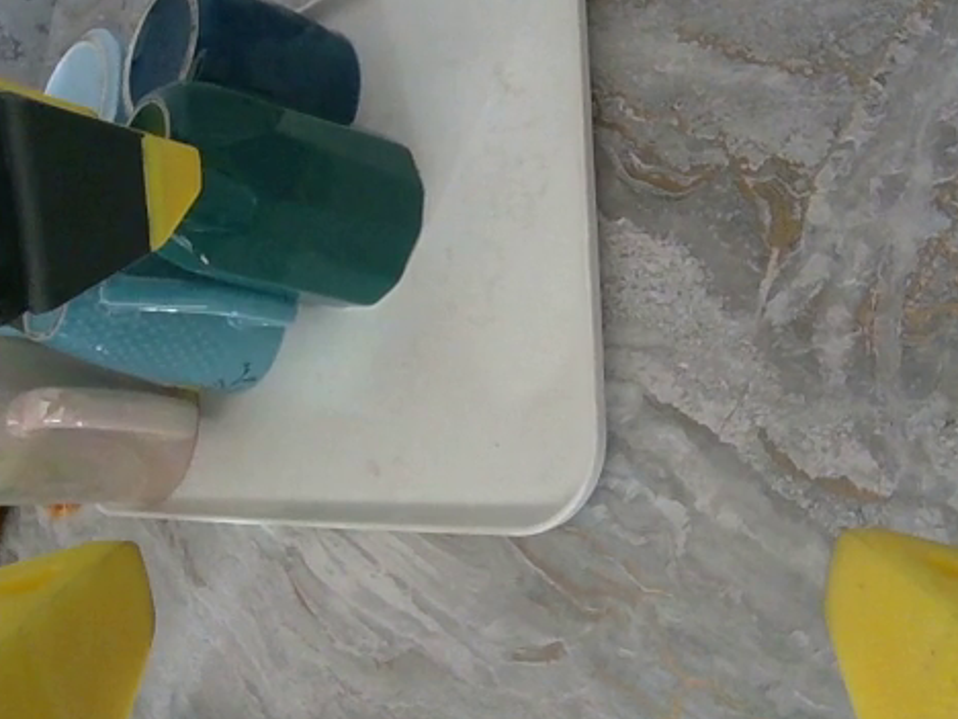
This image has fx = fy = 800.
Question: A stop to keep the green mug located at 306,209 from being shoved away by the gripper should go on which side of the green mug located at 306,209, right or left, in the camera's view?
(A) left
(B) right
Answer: (A)

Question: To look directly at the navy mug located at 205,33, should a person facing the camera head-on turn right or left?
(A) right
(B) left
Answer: (A)

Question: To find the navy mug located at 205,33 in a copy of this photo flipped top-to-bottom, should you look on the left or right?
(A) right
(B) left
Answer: (B)

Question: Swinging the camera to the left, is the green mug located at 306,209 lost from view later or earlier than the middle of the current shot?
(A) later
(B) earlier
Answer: (A)

